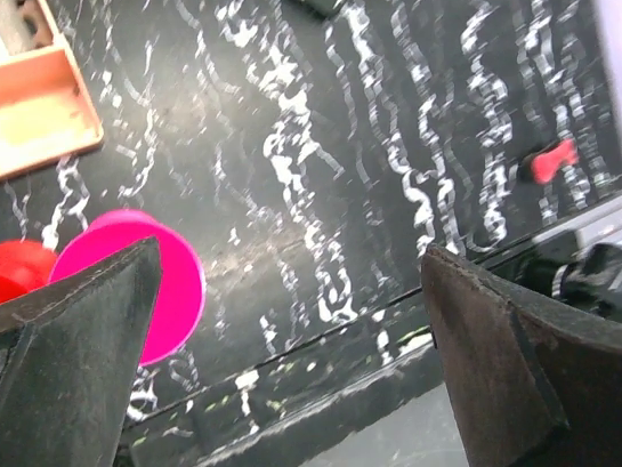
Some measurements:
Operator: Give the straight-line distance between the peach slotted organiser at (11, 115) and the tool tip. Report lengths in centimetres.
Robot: 32.3 centimeters.
